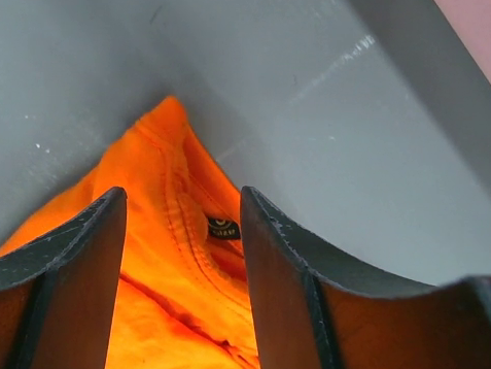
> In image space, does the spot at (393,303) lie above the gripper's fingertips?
No.
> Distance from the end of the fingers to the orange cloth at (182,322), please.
0.087 metres away.
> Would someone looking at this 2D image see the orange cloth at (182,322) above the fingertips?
No.
